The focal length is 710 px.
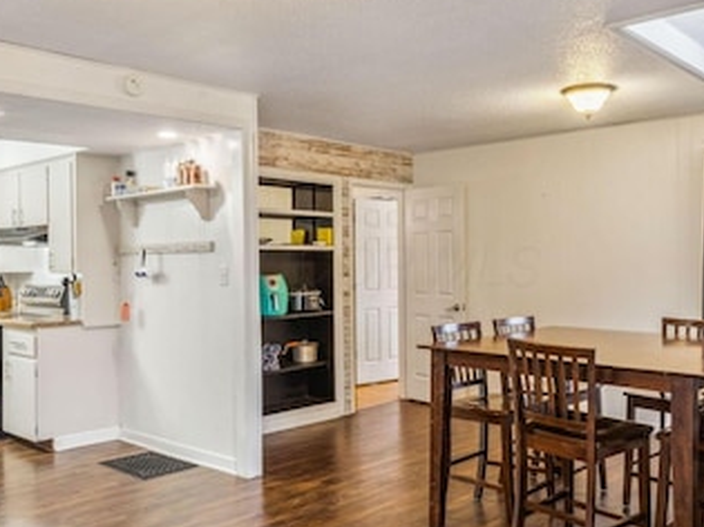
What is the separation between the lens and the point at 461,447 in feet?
16.9

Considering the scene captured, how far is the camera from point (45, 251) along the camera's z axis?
21.1 feet

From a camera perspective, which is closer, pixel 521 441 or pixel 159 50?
pixel 521 441

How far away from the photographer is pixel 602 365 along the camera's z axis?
3.00m

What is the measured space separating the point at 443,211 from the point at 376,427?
209 cm

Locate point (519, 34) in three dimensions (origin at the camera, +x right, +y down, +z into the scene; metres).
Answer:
(0.81, -1.10, 3.37)

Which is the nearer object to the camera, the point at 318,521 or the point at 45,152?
the point at 318,521

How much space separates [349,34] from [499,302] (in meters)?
3.50

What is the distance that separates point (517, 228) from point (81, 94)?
12.2 feet

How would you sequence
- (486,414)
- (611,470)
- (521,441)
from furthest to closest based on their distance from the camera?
(611,470) > (486,414) > (521,441)

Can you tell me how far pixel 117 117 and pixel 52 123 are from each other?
17.4 inches

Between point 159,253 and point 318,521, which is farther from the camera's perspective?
point 159,253

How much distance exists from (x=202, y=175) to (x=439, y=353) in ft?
6.88

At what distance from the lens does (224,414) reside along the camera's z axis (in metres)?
4.72

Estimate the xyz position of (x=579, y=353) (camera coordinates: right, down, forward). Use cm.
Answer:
(93, 37, 283)

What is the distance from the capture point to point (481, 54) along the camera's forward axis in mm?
3712

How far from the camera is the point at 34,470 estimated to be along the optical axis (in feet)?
15.8

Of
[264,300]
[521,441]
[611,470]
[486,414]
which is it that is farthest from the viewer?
[264,300]

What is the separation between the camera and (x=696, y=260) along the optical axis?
5.06m

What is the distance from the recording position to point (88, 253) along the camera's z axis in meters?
5.56

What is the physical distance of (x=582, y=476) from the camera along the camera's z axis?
430 cm

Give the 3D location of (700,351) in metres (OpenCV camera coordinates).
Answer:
(1.69, 0.43, 3.34)

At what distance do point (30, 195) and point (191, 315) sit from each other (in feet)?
7.00
